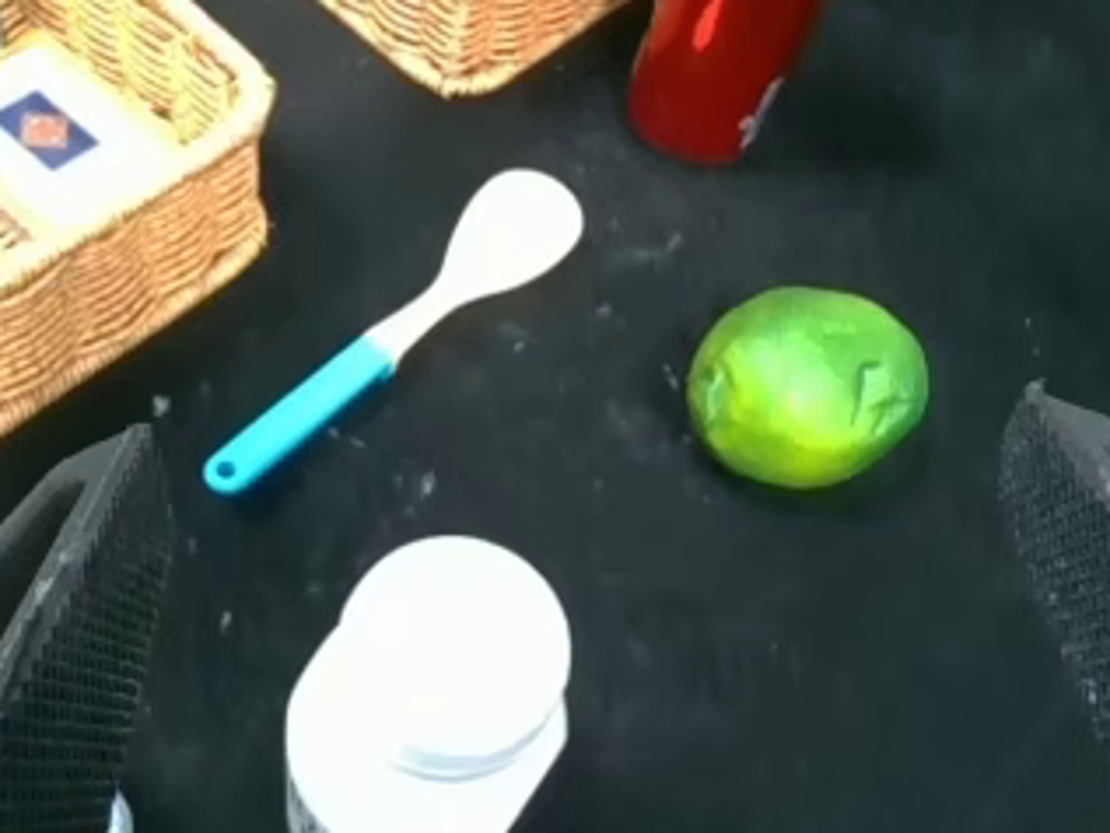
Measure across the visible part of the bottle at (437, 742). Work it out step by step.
Physical size ≈ 5.0 cm
Edges: (308, 662), (528, 799)
Size in the image = √((528 - 308)² + (799 - 662)²) = 259 px
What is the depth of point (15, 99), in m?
0.39
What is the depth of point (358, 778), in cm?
21.2
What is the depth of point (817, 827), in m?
0.34
